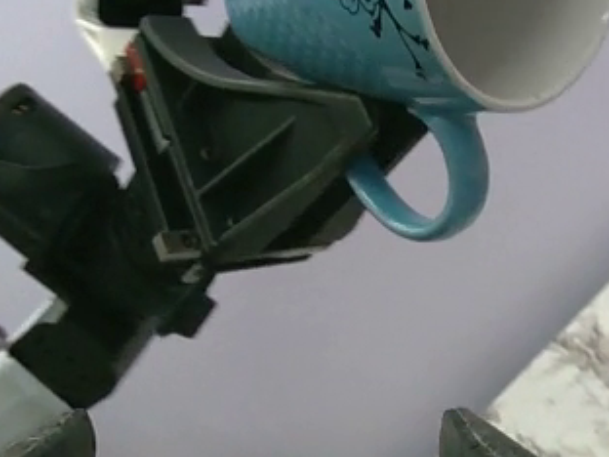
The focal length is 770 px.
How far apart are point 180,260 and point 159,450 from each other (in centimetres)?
62.6

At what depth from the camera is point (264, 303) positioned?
869 mm

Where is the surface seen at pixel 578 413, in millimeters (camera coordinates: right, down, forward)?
(276, 185, 755)

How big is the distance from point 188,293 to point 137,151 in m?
0.09

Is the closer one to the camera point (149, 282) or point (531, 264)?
point (149, 282)

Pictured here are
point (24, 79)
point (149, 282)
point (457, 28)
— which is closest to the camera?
point (457, 28)

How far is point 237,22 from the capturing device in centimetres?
25.5

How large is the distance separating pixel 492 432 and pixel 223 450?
0.79 meters

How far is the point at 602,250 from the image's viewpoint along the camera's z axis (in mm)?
959

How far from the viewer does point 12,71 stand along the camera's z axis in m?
0.80

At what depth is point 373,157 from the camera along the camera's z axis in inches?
9.66

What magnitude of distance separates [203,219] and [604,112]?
0.79 m

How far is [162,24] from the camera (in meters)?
0.30

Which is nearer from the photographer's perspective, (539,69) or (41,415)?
(539,69)

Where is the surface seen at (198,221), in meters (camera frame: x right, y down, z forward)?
(-0.039, -0.002, 0.280)

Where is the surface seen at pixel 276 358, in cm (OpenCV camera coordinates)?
(-3.3, 15.0, 87.5)

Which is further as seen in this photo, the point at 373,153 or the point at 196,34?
the point at 196,34

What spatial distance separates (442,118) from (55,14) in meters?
0.69

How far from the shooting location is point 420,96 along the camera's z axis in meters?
0.20

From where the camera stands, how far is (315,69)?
0.23 metres

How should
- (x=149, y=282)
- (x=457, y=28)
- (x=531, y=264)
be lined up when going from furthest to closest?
(x=531, y=264)
(x=149, y=282)
(x=457, y=28)

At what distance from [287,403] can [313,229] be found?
63.3 centimetres

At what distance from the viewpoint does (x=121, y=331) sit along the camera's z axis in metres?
0.38
